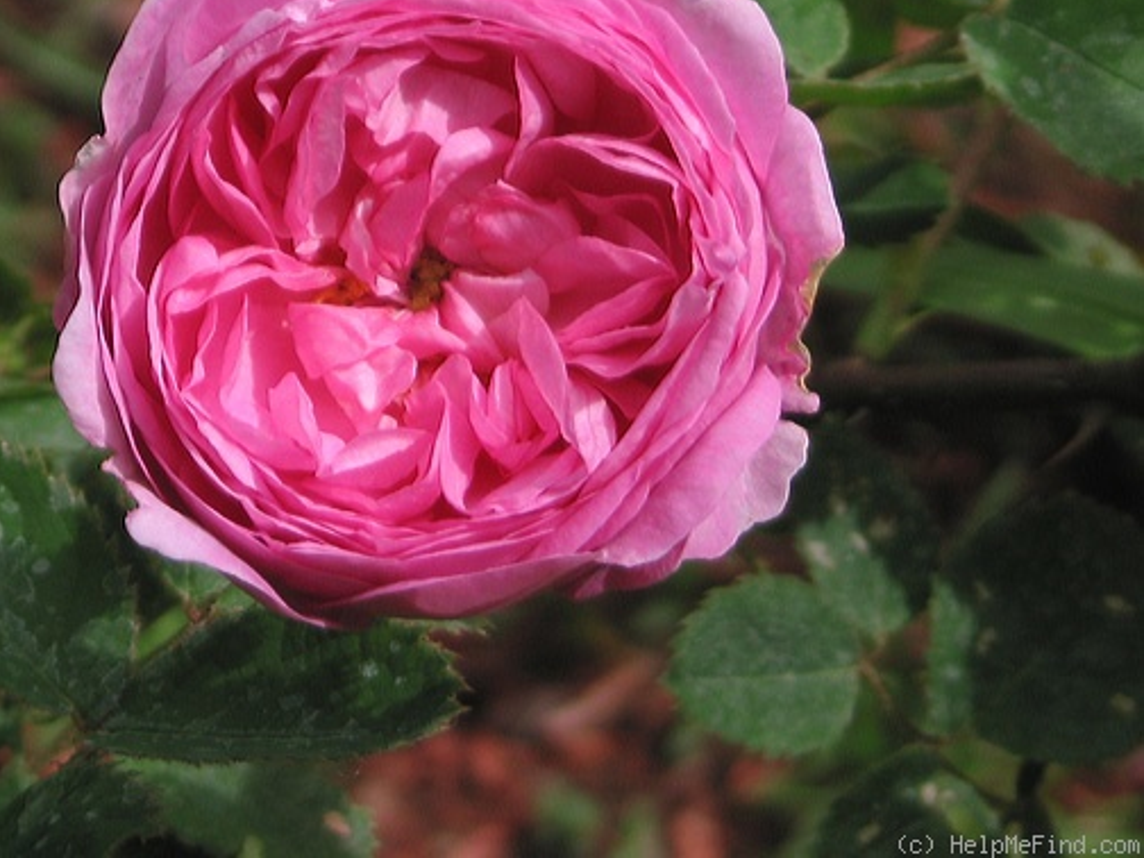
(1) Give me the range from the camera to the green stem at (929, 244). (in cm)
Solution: ~29.9 centimeters
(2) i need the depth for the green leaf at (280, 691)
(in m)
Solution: ~0.222 meters
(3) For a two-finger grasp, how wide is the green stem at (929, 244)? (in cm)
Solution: ~0.3 centimeters
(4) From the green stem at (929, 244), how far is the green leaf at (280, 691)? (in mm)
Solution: ~114 millimeters
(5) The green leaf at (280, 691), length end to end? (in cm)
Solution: ~3.1 centimeters
